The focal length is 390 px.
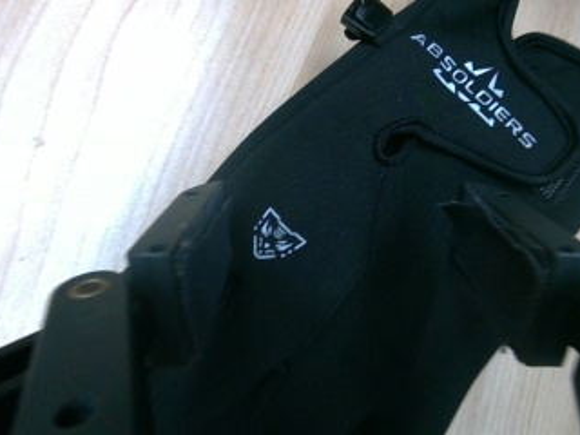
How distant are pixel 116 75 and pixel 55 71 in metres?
0.021

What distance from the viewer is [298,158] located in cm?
10.4

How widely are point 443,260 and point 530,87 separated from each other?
7.3 cm

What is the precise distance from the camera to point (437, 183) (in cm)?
10.8

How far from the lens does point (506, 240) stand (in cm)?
7.6

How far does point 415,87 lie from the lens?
0.379 ft

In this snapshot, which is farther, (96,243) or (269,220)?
(96,243)

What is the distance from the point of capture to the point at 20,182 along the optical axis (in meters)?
0.141

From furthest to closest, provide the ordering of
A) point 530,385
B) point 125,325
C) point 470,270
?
point 530,385 > point 470,270 > point 125,325

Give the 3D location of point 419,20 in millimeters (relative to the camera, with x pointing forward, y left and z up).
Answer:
(122, -41, 63)

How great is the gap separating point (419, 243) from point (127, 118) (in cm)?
11.2

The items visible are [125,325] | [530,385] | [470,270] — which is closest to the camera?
[125,325]

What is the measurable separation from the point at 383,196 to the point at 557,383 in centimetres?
10.5

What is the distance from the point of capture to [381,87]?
0.112 m

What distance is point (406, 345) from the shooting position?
10.1cm

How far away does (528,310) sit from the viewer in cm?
6.9

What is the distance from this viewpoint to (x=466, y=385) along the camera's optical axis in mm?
109

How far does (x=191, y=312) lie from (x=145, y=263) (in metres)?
0.013

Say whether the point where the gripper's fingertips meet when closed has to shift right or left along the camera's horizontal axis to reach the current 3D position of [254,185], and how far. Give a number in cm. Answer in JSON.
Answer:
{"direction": "left", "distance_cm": 2.1}

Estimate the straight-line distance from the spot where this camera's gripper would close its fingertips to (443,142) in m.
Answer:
0.035

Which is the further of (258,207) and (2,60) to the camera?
(2,60)

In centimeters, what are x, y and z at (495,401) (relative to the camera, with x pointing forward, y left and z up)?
(13.6, -7.4, -6.6)

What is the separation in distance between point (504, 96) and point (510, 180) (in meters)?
0.032

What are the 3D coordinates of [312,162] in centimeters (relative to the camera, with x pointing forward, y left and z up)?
(10.4, -0.6, 1.5)

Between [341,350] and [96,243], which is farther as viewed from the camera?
[96,243]

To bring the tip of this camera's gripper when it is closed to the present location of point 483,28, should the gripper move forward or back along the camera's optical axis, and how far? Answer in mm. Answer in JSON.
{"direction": "forward", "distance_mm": 20}

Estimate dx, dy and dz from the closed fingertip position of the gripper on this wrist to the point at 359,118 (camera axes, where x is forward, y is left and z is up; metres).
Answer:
(0.001, -0.008, 0.023)
